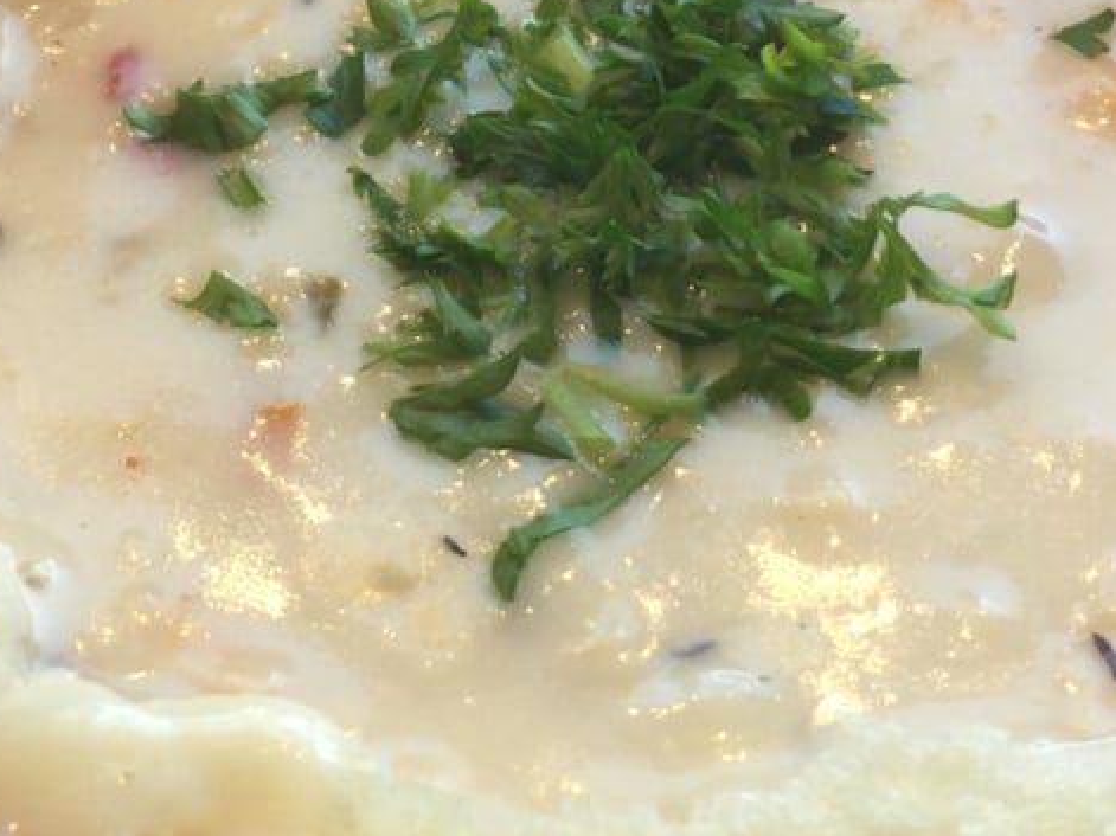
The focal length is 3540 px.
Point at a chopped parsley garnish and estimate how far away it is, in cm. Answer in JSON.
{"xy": [617, 195], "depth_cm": 22.0}
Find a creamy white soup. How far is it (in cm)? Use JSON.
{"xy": [766, 534], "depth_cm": 20.4}
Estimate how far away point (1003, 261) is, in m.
0.219
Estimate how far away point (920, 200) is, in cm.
22.1
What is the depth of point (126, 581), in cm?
20.3
